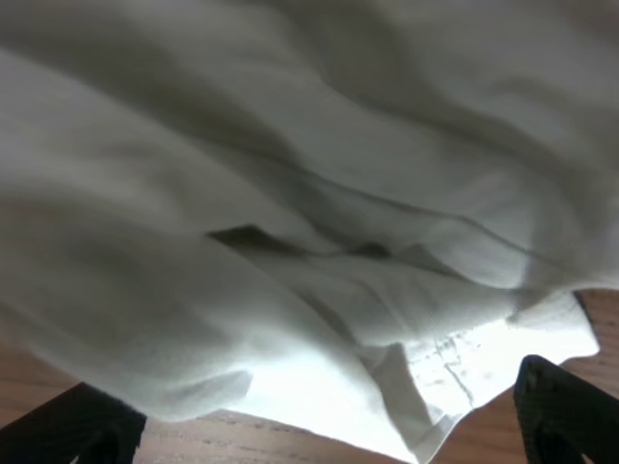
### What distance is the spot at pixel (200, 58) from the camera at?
~0.072 m

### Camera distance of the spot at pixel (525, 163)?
~0.088 m

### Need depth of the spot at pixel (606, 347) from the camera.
~0.118 m

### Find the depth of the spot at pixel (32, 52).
~0.070 m

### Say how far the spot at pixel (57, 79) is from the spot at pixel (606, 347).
~0.149 m

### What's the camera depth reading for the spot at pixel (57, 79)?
~0.071 m

